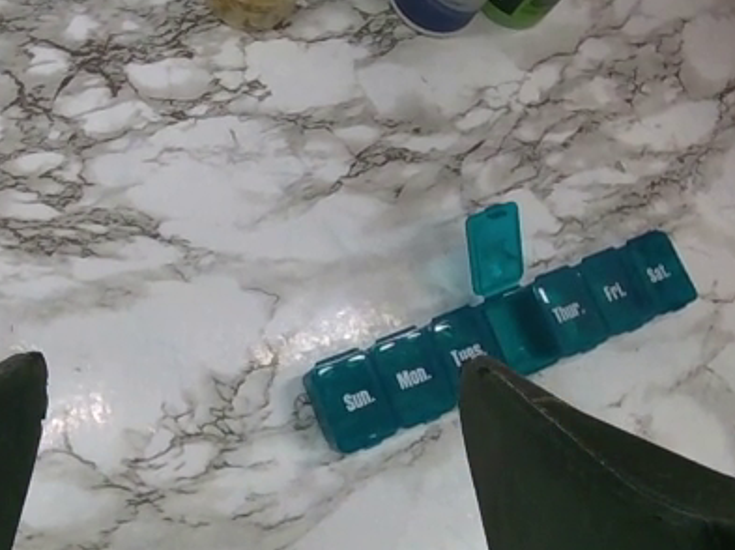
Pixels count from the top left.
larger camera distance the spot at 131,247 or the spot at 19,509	the spot at 131,247
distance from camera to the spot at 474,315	33.6cm
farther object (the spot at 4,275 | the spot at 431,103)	the spot at 431,103
